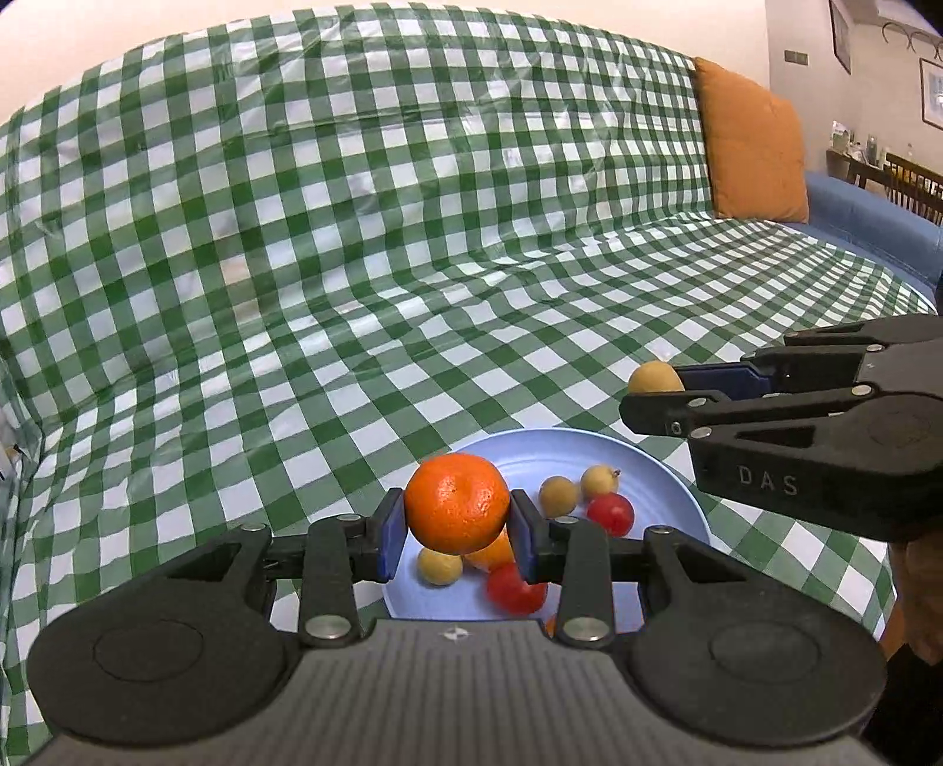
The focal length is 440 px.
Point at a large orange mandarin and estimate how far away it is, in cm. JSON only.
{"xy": [457, 498], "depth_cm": 13.9}
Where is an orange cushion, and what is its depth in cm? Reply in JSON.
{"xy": [751, 128], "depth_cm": 76.4}
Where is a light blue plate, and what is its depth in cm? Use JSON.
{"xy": [525, 456], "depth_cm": 31.9}
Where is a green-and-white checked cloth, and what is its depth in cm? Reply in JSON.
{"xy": [306, 254], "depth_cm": 51.3}
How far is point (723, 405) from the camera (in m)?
0.133
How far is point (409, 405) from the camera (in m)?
0.387
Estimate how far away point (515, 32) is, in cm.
54.2
